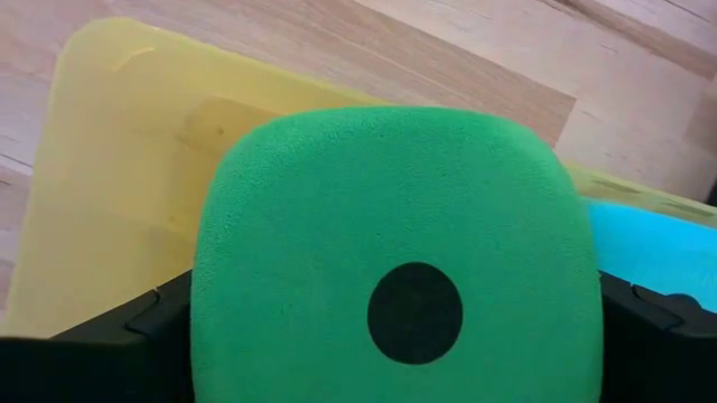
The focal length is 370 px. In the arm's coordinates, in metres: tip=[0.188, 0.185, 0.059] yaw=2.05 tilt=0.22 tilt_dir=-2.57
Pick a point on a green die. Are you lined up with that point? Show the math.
Green die: at (391, 258)
Spot straight below the gripper: (392, 261)
Offset right in the picture ≈ -0.004 m
Offset up in the picture ≈ 0.014 m
Picture right, in the arm's axes = (cos(yaw), sin(yaw)) = (cos(2.05), sin(2.05)) = (-0.461, 0.887)
Picture up, in the arm's axes = (-sin(yaw), cos(yaw)) = (-0.887, -0.461)
Move = offset right × picture right + offset up × picture up = -0.004 × (-0.461, 0.887) + 0.014 × (-0.887, -0.461) = (-0.011, -0.010) m
Target = tip + move = (0.188, 0.185) + (-0.011, -0.010) = (0.177, 0.175) m
Length of the move = √((-0.011)² + (-0.010)²) = 0.015 m
Lined up (within 0.02 m)? 0.015 < 0.02, so yes
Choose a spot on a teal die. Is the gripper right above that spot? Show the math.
Teal die: at (657, 246)
Spot straight below the gripper: (392, 261)
Offset right in the picture ≈ 0.073 m
Offset up in the picture ≈ 0.006 m
Picture right, in the arm's axes = (cos(yaw), sin(yaw)) = (cos(2.05), sin(2.05)) = (-0.461, 0.887)
Picture up, in the arm's axes = (-sin(yaw), cos(yaw)) = (-0.887, -0.461)
Move = offset right × picture right + offset up × picture up = 0.073 × (-0.461, 0.887) + 0.006 × (-0.887, -0.461) = (-0.039, 0.062) m
Target = tip + move = (0.188, 0.185) + (-0.039, 0.062) = (0.149, 0.247) m
Length of the move = √((-0.039)² + 0.062²) = 0.073 m
Lined up (within 0.02 m)? 0.073 ≥ 0.02, so no
